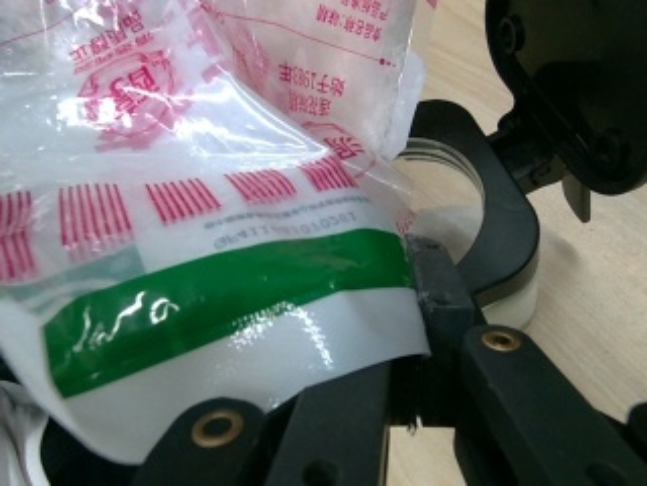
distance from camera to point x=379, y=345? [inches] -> 3 in.
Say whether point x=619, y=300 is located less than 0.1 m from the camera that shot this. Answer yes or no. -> No.
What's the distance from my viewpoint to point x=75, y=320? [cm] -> 7 cm.
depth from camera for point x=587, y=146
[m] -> 0.11 m.
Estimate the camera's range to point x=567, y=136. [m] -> 0.11 m.
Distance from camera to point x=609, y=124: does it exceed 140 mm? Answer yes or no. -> No.
